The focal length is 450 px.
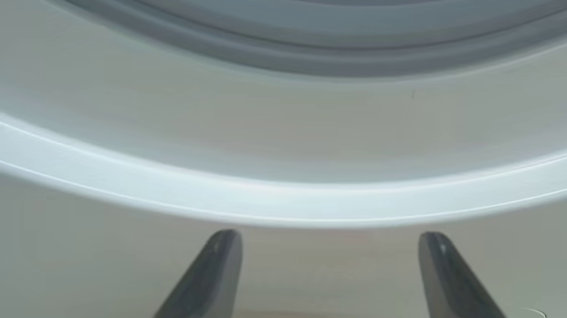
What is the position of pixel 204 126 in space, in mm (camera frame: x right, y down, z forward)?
(-30, -13, 182)

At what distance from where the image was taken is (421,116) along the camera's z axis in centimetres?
17.2

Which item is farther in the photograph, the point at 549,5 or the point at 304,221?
the point at 304,221

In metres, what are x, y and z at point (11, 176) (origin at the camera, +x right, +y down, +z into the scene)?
(-0.102, 0.007, 0.179)

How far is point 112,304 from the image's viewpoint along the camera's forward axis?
0.280 m

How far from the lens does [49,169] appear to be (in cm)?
18.0

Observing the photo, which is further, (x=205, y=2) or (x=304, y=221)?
(x=304, y=221)

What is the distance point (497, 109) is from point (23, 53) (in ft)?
0.562

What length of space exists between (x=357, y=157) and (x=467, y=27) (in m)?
0.072

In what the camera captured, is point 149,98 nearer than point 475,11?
No

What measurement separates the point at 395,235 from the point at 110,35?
0.461ft

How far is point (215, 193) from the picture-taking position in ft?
0.639

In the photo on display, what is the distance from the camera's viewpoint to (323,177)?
19.6 centimetres

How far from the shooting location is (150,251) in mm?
225

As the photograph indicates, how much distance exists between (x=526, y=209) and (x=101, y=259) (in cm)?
20.4

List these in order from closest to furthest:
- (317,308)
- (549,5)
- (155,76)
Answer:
(549,5), (155,76), (317,308)

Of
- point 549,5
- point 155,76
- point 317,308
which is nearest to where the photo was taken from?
point 549,5

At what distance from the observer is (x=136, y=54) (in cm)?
15.9

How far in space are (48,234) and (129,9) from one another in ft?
0.405

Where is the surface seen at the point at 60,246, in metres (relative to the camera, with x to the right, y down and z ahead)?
(-0.105, 0.042, 0.223)

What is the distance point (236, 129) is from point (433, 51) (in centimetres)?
8.2

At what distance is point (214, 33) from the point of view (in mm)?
148

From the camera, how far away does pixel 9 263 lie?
0.240 metres
